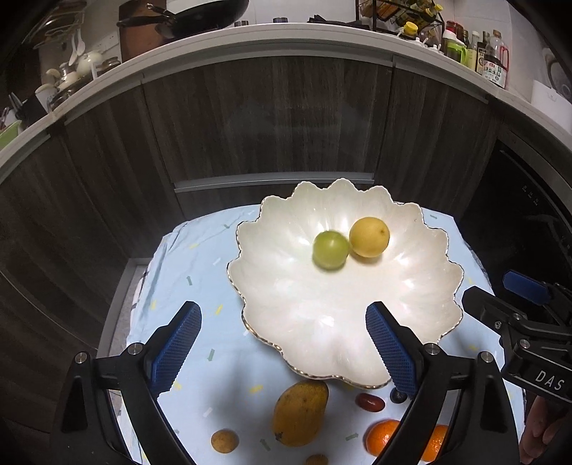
**Where along the depth axis is the green apple at (330, 249), counting from the camera in inches?**
10.7

**Say the depth of the yellow citrus fruit at (369, 237). I need it in inches.**
10.5

**How far away does the white scalloped bowl at (322, 315) sit from the point where this was shot in inches?**
10.0

**Camera distance of the mango at (300, 411) in inches?**
6.2

**what's the real distance the yellow citrus fruit at (369, 237) to the white scalloped bowl at (322, 315)
I need it in inches.**
4.5

**What is the Euclidean distance between the mango at (300, 411) and the green apple at (330, 249) in inches?**
7.5

**What depth does the camera see the spot at pixel (388, 348) at in inches?**
3.2

**I need the depth offset of the spot at pixel (189, 217) relative to the spot at pixel (312, 198), please. I need it in inches.**
13.6

